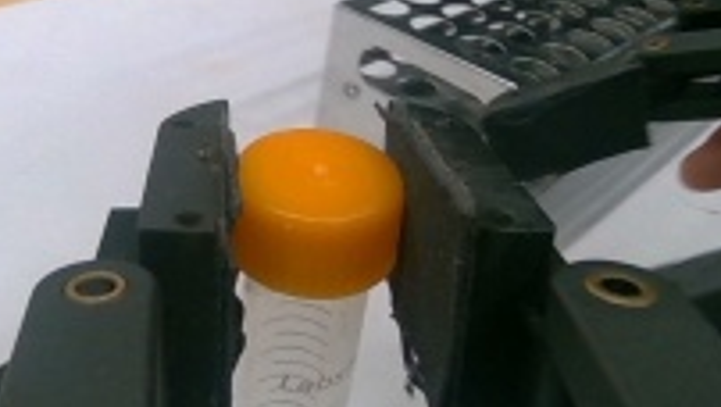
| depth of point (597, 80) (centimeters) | 20 |
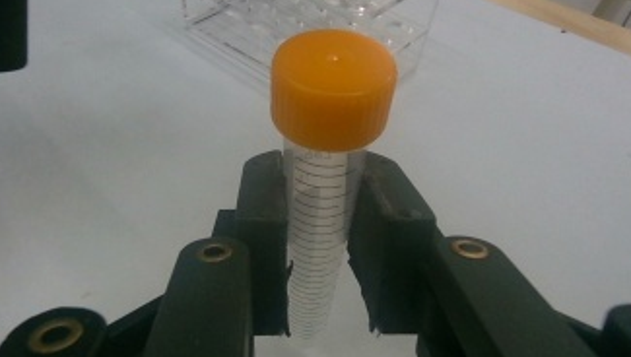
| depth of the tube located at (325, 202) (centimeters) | 8 |
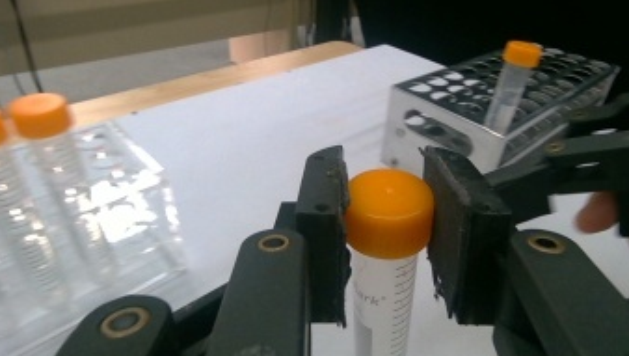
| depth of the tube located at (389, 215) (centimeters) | 9 |
